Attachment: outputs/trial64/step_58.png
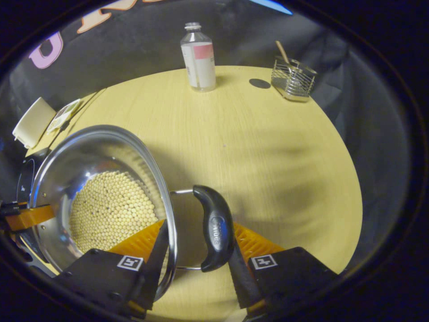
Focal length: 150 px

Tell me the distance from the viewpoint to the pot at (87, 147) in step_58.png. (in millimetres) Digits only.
147
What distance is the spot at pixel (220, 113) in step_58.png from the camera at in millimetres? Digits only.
246
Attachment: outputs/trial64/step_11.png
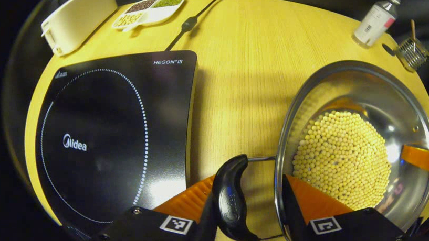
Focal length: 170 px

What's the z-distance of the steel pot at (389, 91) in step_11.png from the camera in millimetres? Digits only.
111
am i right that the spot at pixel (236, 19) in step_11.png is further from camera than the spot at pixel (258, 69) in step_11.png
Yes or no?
yes
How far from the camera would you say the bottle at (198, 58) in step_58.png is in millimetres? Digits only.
200
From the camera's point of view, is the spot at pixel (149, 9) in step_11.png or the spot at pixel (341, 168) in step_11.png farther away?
spot at pixel (149, 9) in step_11.png
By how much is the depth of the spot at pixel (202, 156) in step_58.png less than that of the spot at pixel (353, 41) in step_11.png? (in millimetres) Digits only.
31
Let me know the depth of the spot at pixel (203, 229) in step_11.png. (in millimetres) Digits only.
72
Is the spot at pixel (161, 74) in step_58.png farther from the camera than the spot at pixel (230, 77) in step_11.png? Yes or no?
yes
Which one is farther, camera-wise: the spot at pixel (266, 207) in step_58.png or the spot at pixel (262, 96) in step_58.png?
spot at pixel (262, 96) in step_58.png
